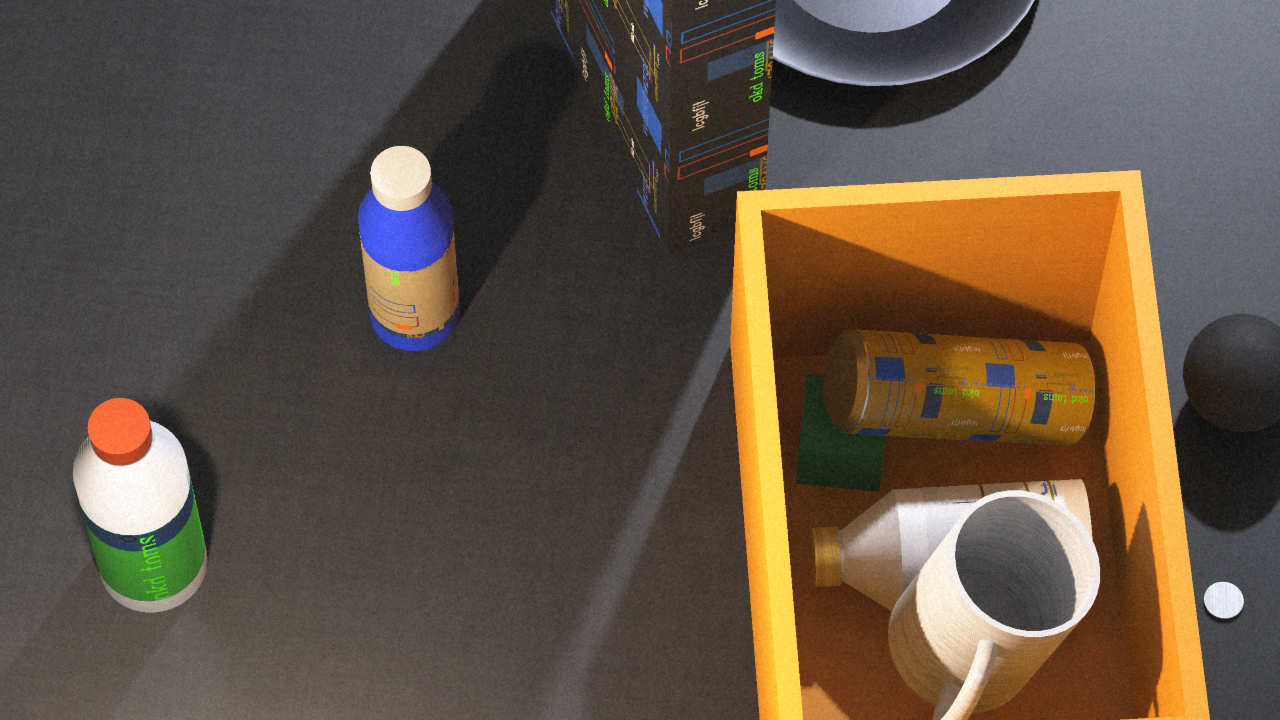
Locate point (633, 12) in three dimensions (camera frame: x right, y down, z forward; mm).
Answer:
(-3, -174, 2170)

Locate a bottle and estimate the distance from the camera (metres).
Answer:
(139, 508), 2.116 metres

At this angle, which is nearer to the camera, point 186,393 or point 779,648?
point 779,648

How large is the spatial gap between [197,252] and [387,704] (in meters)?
0.281

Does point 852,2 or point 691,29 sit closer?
point 691,29

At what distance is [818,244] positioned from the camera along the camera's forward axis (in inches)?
85.48

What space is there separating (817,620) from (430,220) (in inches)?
11.23

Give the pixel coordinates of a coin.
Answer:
(1223, 600)

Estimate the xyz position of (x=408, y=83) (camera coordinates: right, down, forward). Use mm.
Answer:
(-126, -151, 2361)

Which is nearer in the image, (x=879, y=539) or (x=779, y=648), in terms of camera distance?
(x=779, y=648)

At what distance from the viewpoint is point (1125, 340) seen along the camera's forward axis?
7.055 feet

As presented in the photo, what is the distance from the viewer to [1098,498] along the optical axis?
7.378 ft

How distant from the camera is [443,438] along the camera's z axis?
2267 mm

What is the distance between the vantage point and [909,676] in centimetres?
213.1

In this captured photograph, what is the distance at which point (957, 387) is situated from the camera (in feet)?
7.171

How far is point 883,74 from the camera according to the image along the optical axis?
7.689ft

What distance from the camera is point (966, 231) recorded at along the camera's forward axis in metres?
2.168

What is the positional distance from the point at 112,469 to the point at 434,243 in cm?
21.1

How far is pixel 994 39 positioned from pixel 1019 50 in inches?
0.97
